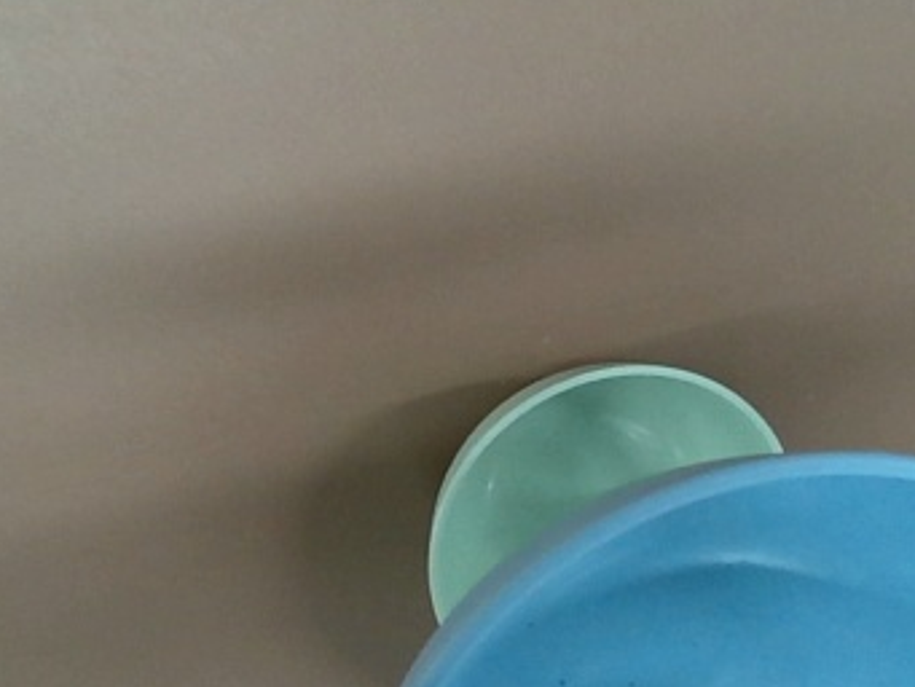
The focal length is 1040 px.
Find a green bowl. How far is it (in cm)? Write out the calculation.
Location: (594, 430)
Edges: (433, 529), (721, 385)
Span in the image = sqrt((721 - 433)^2 + (529 - 385)^2) = 322 px
Actual span: about 11.0 cm
Distance from the camera = focal length * actual span / span in the image = 1040 * 11.0 / 322 = 35.5 cm
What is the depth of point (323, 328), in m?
0.373
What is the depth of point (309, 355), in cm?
37.6
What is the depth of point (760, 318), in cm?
40.0
